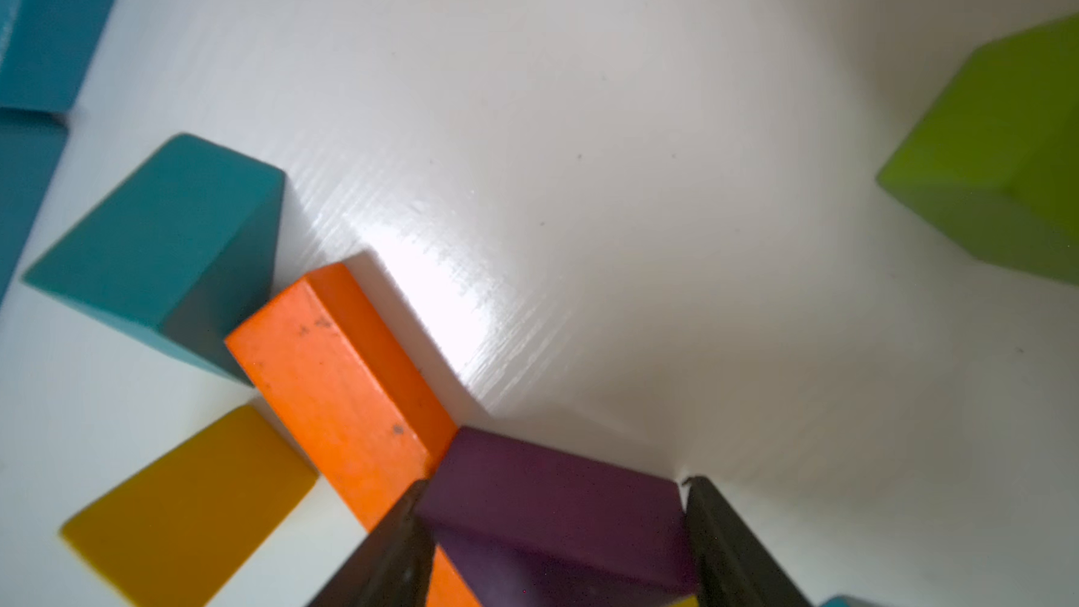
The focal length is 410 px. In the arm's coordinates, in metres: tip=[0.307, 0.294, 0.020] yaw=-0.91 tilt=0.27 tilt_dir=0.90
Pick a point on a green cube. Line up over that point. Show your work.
Green cube: at (1008, 166)
Going straight down, the gripper lands at: (556, 504)
Gap right in the picture ≈ 0.068 m
Gap up in the picture ≈ 0.071 m
Picture right, in the arm's axes = (cos(yaw), sin(yaw)) = (cos(-0.91), sin(-0.91)) = (0.614, -0.790)
Picture up, in the arm's axes = (-sin(yaw), cos(yaw)) = (0.790, 0.614)
Move = gap right × picture right + gap up × picture up = 0.068 × (0.614, -0.790) + 0.071 × (0.790, 0.614) = (0.098, -0.010) m
Goal = tip + move = (0.307, 0.294) + (0.098, -0.010) = (0.405, 0.284) m
Length of the move = √(0.098² + (-0.010)²) = 0.099 m
Lined up already (within 0.02 m)? 0.099 ≥ 0.02, so no
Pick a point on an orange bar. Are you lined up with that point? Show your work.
Orange bar: at (318, 351)
Going straight down, the gripper lands at: (556, 504)
Gap right in the picture ≈ -0.055 m
Gap up in the picture ≈ 0.033 m
Picture right, in the arm's axes = (cos(yaw), sin(yaw)) = (cos(-0.91), sin(-0.91)) = (0.614, -0.790)
Picture up, in the arm's axes = (-sin(yaw), cos(yaw)) = (0.790, 0.614)
Move = gap right × picture right + gap up × picture up = -0.055 × (0.614, -0.790) + 0.033 × (0.790, 0.614) = (-0.008, 0.064) m
Goal = tip + move = (0.307, 0.294) + (-0.008, 0.064) = (0.299, 0.358) m
Length of the move = √((-0.008)² + 0.064²) = 0.064 m
Lined up (within 0.02 m)? 0.064 ≥ 0.02, so no
